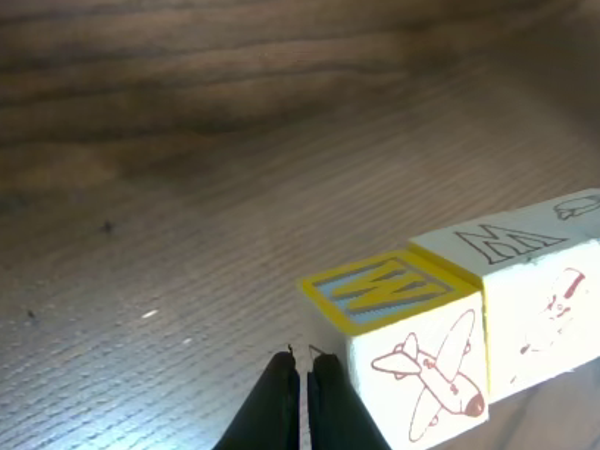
- range to point (337, 209): 22 centimetres
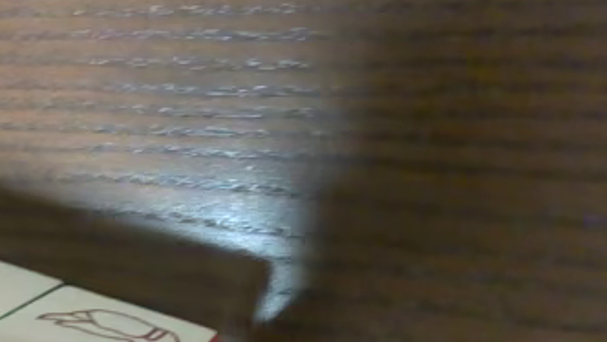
- range to point (253, 289): 10 centimetres
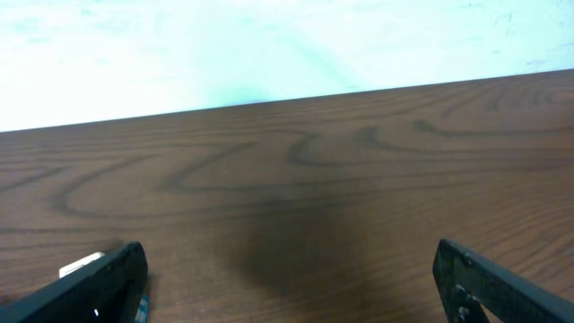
- range to point (266, 306): 24 centimetres
